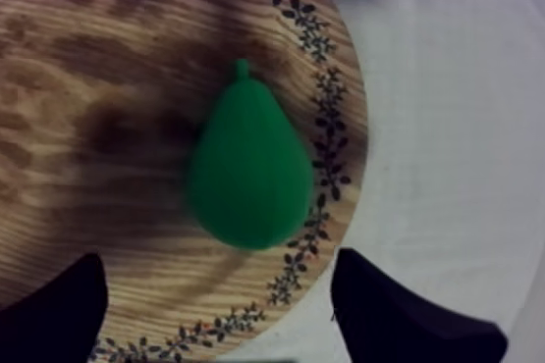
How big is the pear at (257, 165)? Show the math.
Actual size ≈ 6.7 cm
Opposite edges: (221, 241), (284, 113)
Size in the image = √((284 − 221)² + (241 − 113)²) = 143 px
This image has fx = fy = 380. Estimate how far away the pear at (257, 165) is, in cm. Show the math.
Depth = focal length × actual size / size in the image = 380 × 6.7 / 143 = 17.8 cm
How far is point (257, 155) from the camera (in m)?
0.17
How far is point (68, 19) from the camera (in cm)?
17.6
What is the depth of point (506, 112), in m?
0.23
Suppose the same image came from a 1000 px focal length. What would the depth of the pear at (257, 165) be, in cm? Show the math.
Depth = focal length × actual size / size in the image = 1000 × 6.7 / 143 = 46.9 cm
